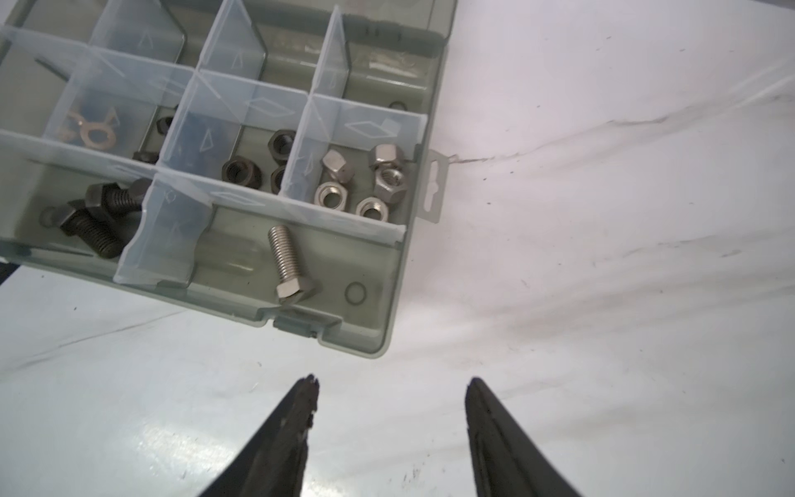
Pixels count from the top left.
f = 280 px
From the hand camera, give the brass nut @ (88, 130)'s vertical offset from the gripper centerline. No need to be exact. 0.06 meters up relative to the gripper axis.
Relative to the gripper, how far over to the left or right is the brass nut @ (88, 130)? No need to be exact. 0.19 meters left, more or less.
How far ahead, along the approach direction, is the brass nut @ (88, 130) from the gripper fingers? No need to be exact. Approximately 0.13 meters.
